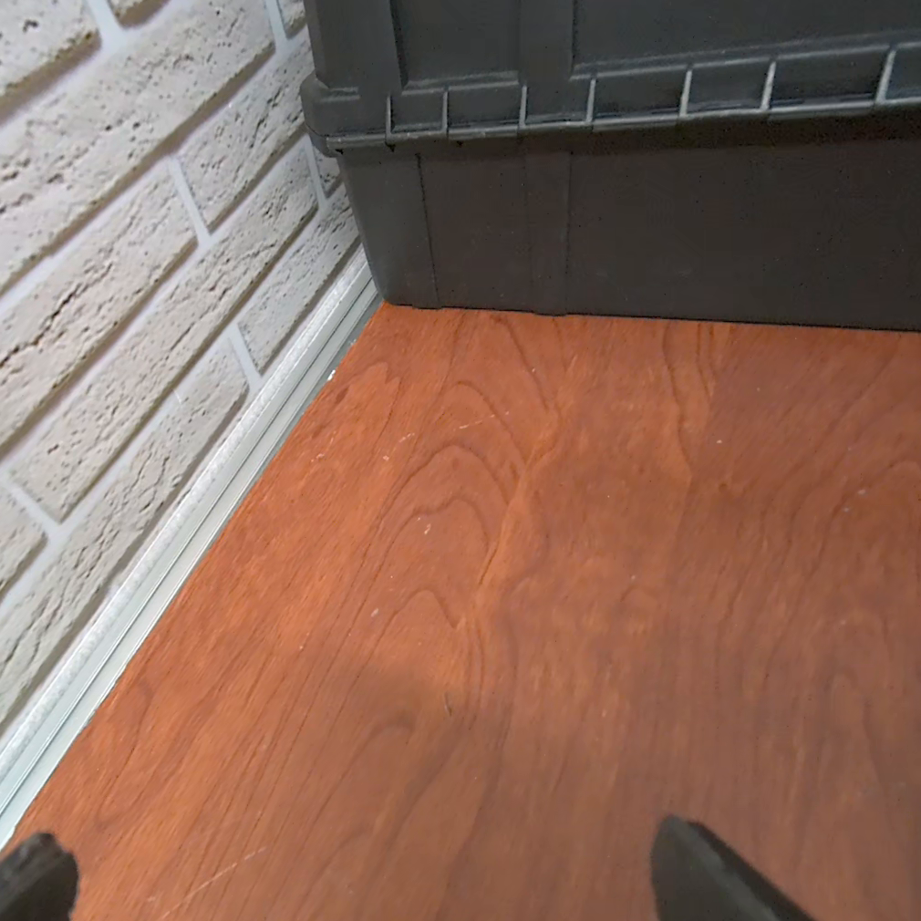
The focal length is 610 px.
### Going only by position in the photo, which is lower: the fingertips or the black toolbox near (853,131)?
the fingertips

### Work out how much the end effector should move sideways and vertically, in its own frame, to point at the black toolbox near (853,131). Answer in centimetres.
17.2 cm right and 9.8 cm up

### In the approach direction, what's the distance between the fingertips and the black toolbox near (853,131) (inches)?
7.3 in

